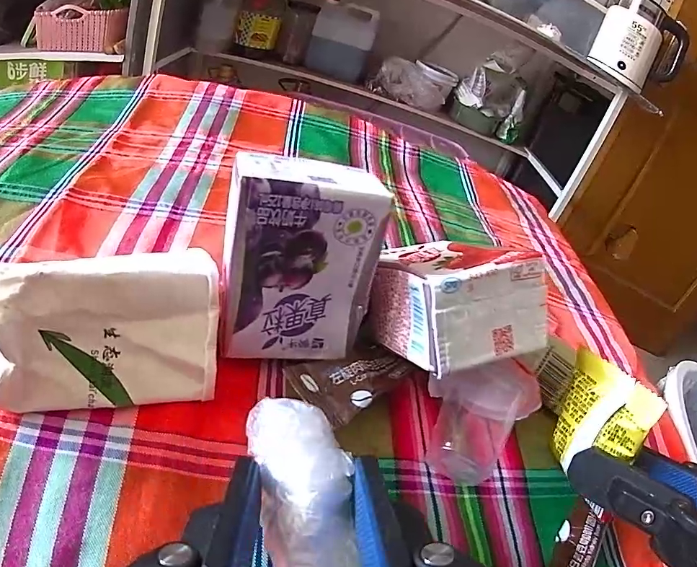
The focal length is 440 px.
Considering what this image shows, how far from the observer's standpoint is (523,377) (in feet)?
0.510

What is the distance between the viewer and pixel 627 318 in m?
1.349

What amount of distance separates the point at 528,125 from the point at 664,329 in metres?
0.900

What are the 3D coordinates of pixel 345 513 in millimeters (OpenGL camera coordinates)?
(0, -59, -104)

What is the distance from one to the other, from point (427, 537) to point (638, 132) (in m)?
1.283

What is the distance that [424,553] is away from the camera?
72 mm

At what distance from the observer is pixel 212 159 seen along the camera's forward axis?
0.283m

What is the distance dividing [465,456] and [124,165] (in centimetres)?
25.3

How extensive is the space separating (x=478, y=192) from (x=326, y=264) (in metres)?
0.277

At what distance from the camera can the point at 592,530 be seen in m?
0.147

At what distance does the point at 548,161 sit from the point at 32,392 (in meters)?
1.279

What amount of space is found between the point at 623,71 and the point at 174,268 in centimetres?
101.9

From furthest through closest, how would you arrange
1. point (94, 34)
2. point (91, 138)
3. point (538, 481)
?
1. point (94, 34)
2. point (91, 138)
3. point (538, 481)

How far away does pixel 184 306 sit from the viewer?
0.139 m

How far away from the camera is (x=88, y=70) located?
0.804 meters

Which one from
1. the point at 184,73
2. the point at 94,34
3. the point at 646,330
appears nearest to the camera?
the point at 94,34

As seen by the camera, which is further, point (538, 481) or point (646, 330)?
point (646, 330)

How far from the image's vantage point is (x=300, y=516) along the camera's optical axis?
0.330 ft

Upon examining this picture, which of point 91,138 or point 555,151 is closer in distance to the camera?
point 91,138

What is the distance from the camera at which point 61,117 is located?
282mm

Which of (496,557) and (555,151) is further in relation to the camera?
(555,151)

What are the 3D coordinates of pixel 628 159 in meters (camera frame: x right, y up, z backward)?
(0.782, 0.374, -1.029)

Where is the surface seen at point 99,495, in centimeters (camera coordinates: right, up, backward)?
(-7.5, -6.2, -10.8)
